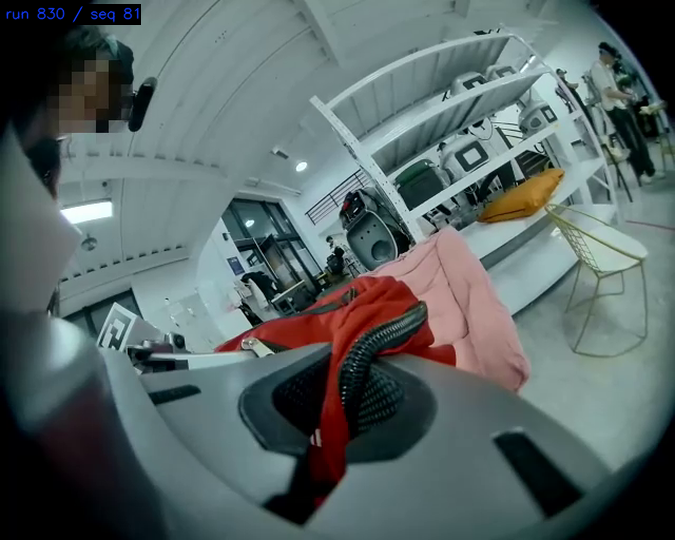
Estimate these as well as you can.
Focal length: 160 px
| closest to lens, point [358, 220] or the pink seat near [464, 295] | the pink seat near [464, 295] |
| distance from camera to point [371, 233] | 4 ft |
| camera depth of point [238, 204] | 16 ft |
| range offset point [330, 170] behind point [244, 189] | 4 ft |
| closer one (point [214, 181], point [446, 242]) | point [446, 242] |
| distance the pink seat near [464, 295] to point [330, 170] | 22 ft |
